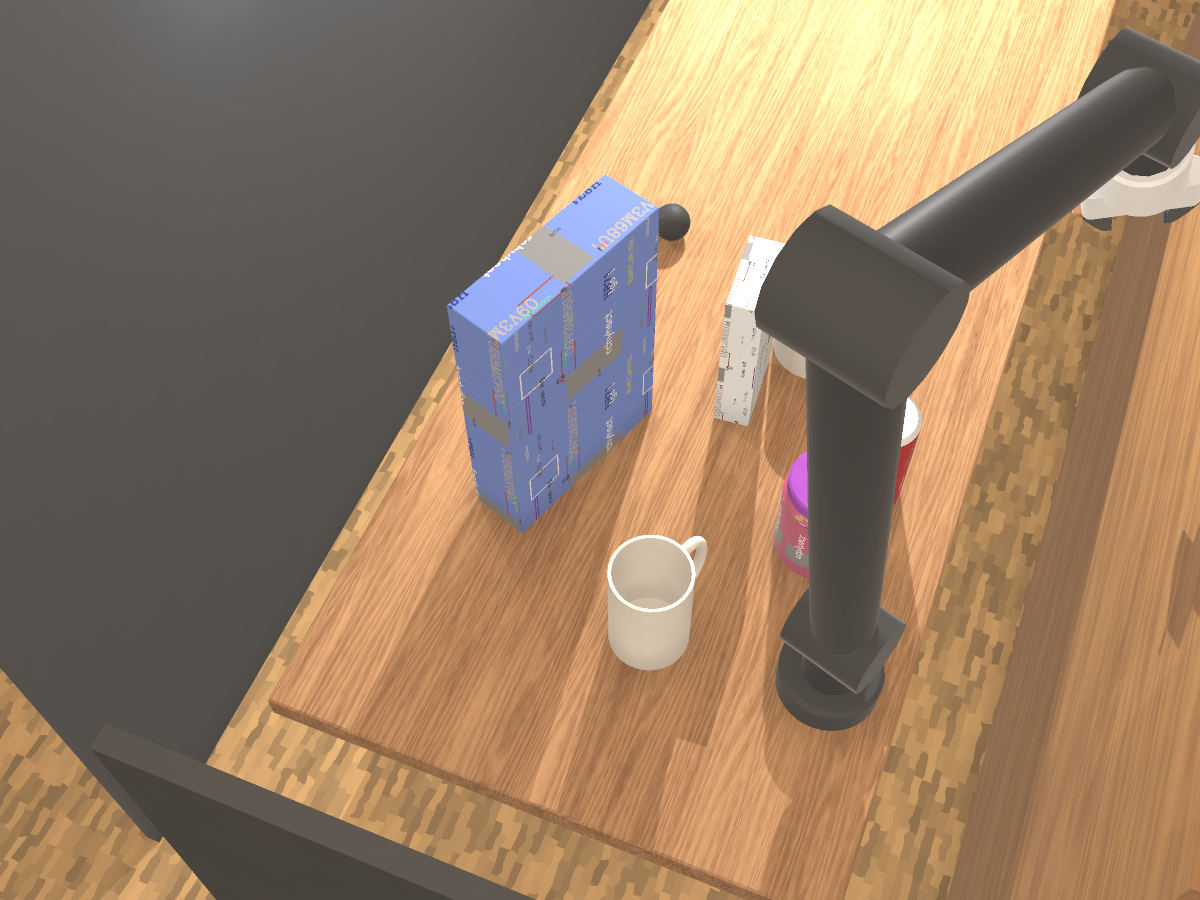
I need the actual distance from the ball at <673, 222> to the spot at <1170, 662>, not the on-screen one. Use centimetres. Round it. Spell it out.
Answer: seventy centimetres
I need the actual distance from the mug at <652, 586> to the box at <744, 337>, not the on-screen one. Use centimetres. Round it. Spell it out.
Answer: twenty-four centimetres
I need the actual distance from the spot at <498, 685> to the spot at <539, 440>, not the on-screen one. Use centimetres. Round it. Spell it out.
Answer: twenty-two centimetres
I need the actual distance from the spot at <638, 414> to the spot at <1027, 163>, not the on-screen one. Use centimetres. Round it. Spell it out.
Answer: sixty-four centimetres
